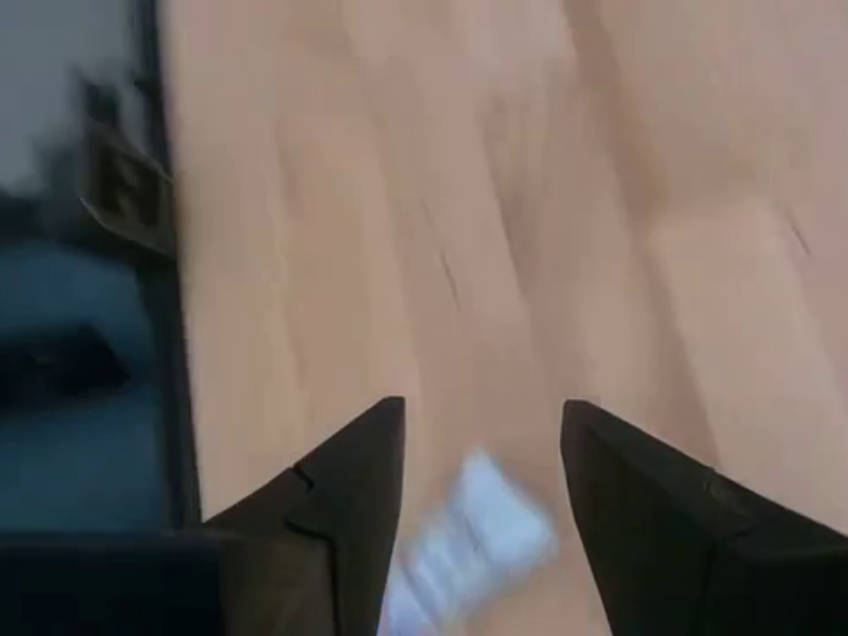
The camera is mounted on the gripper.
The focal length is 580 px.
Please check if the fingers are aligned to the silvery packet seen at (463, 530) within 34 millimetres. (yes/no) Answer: No
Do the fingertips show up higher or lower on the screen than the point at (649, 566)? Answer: Higher
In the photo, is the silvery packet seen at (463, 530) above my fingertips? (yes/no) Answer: No
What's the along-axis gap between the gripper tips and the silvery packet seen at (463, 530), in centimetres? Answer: 6.0 centimetres
